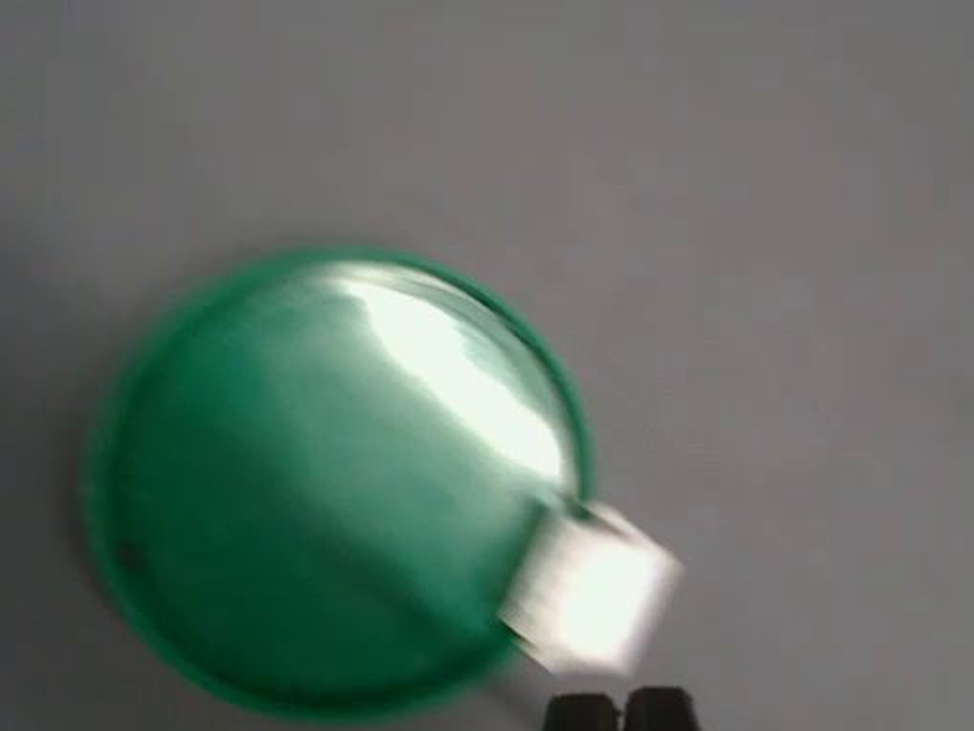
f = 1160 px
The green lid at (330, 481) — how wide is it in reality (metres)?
~0.078 m.
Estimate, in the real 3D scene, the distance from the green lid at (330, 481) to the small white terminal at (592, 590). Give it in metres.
~0.052 m.
